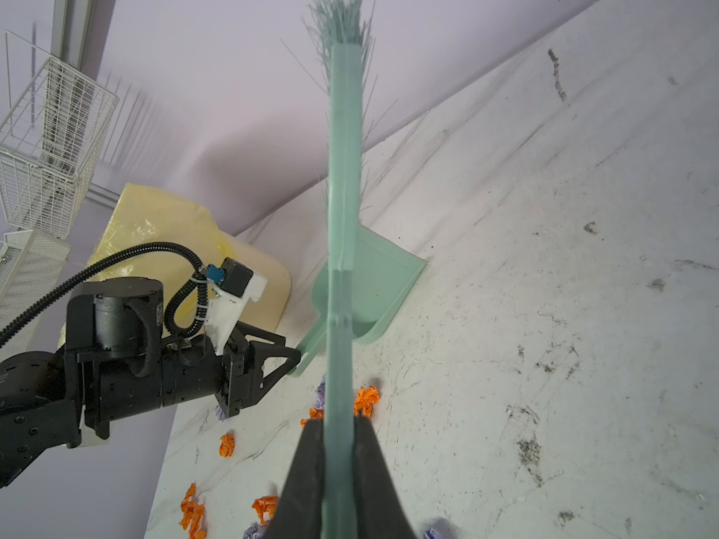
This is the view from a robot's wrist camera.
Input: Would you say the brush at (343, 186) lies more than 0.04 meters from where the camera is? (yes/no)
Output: yes
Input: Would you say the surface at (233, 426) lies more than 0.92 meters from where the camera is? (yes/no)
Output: no
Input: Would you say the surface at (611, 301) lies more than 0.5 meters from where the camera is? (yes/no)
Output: no
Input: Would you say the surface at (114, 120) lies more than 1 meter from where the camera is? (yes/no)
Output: no
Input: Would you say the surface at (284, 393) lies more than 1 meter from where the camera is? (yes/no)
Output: no
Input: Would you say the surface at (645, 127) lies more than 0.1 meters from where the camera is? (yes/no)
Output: yes
